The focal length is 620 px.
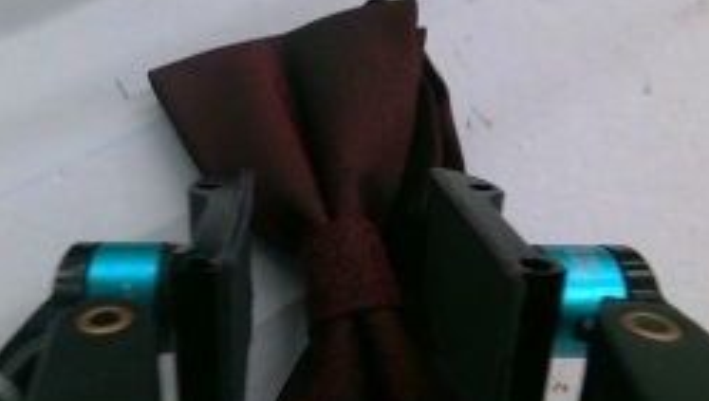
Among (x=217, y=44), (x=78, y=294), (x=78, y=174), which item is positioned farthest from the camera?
(x=217, y=44)

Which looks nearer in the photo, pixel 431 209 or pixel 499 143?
pixel 431 209

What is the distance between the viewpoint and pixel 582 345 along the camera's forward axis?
77 mm

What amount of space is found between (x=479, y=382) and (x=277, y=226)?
38 millimetres

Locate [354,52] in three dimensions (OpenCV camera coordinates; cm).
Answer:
(0.0, -2.6, 10.8)

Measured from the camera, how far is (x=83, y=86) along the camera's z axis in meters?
0.126

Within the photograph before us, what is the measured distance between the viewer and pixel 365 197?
98 mm

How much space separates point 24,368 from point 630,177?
0.425ft

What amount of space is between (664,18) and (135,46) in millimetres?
142

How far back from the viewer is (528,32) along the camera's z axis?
164mm

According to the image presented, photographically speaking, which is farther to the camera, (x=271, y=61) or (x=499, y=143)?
(x=499, y=143)

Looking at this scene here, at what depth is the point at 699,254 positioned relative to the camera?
13.9 cm

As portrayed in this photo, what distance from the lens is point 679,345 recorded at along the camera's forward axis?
6.8 centimetres

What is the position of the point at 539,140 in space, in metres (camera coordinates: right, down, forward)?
(0.041, -0.014, 0.146)

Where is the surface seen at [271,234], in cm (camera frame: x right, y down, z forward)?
(-1.3, 0.5, 9.8)

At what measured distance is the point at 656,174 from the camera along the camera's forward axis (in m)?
0.148

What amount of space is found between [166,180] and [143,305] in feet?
0.186

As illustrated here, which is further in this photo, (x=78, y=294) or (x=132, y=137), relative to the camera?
(x=132, y=137)

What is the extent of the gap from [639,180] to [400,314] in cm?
8.3

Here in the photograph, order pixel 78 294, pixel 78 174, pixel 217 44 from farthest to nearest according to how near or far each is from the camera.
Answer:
pixel 217 44 → pixel 78 174 → pixel 78 294

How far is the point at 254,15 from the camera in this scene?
0.146 meters

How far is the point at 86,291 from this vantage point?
0.071m

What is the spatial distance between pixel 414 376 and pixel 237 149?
0.147ft
